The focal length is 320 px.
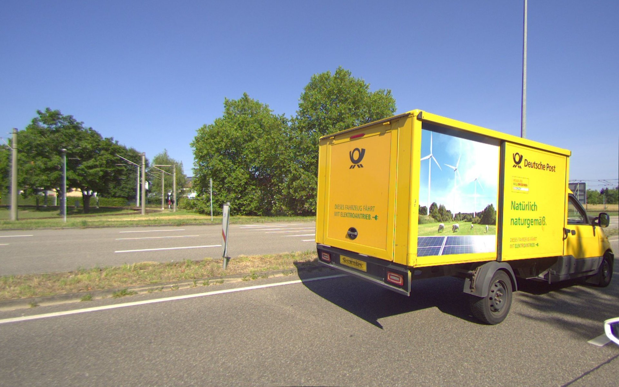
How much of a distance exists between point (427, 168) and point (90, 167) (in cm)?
4628

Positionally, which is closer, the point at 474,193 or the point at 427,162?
the point at 427,162

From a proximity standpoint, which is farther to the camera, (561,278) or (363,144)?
(561,278)

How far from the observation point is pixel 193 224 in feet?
60.6

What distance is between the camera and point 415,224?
3151 millimetres

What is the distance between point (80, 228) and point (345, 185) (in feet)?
59.0

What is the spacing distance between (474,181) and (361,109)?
168 centimetres

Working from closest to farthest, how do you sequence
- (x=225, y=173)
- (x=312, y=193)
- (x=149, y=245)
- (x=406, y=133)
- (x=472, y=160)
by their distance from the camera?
(x=312, y=193) < (x=406, y=133) < (x=472, y=160) < (x=149, y=245) < (x=225, y=173)

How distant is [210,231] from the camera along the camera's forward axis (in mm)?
14512

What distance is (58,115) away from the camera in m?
37.4

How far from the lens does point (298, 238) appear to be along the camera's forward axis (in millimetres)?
2709

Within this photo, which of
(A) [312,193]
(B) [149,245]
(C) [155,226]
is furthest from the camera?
(C) [155,226]

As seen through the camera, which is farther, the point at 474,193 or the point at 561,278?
the point at 561,278

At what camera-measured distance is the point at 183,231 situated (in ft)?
47.5

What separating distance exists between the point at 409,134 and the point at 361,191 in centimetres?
78

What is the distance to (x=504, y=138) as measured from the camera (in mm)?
3789

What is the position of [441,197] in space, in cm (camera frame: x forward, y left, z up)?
(335, -138, -2)

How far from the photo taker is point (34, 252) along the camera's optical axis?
27.2 ft

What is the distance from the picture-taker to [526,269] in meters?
4.31

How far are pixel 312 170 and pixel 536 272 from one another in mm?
3884

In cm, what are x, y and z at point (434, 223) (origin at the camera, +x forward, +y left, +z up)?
(324, -125, -27)

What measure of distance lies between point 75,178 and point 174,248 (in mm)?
38703

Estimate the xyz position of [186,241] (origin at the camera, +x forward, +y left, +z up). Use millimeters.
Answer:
(10850, 4281, -1495)
